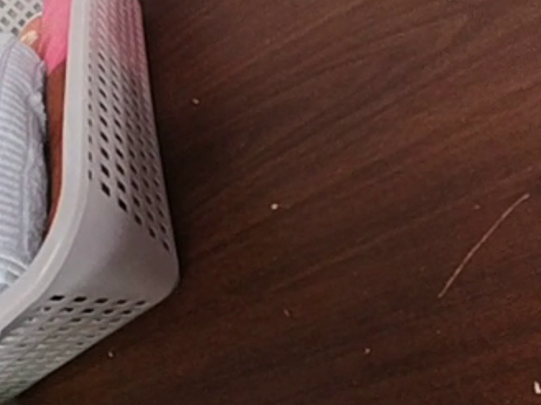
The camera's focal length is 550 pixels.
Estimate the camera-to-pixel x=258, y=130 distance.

305 millimeters.

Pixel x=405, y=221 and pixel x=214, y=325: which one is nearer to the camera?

Pixel x=405, y=221.

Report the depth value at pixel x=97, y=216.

219 millimeters.

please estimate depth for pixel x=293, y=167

280 millimeters.

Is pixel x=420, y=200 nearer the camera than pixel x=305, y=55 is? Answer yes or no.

Yes.

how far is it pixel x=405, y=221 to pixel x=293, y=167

71 millimeters.

